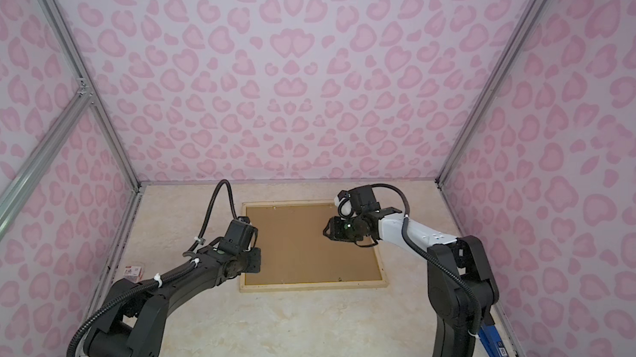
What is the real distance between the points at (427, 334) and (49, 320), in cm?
98.8
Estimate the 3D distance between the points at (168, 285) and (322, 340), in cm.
50.9
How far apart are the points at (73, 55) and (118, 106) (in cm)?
18.4
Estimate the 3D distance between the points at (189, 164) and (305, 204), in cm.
45.4
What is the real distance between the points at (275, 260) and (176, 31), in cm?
70.1
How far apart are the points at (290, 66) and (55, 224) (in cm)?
77.3
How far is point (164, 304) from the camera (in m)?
0.469
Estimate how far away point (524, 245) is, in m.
0.884
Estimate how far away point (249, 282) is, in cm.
95.2
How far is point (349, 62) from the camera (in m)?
0.927
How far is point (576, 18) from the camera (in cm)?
72.3
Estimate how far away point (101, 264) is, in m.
1.054
